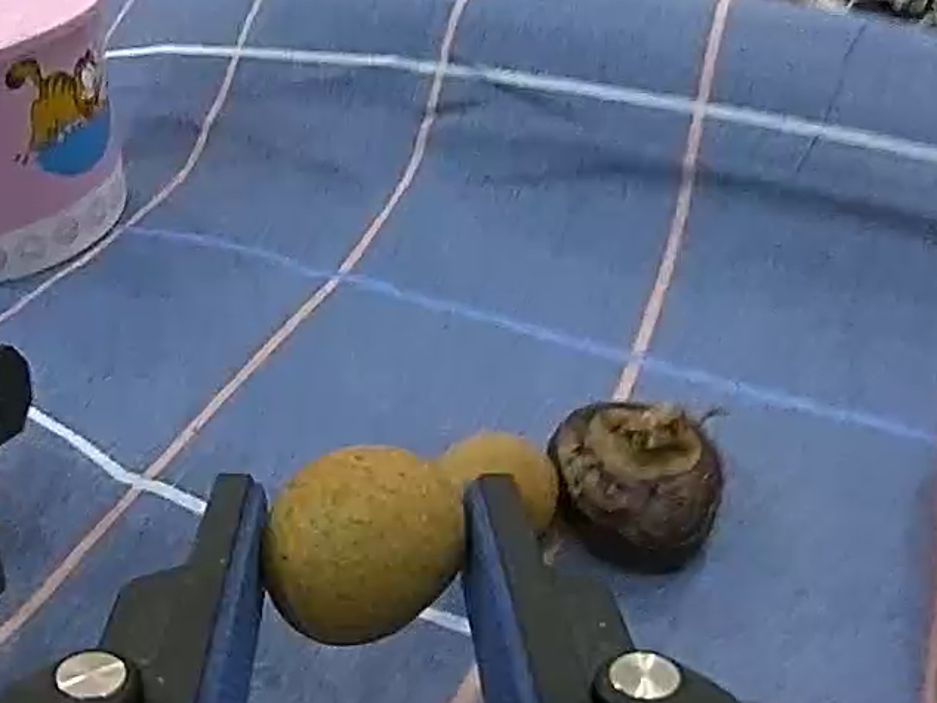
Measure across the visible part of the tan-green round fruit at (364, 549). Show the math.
Real size ~ 2.5 cm
Opposite edges: (364, 447), (364, 643)
Size in pixels = 643 - 447 = 196 px
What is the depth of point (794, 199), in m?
0.247
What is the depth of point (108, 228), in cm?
31.2
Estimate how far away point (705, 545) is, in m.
0.182
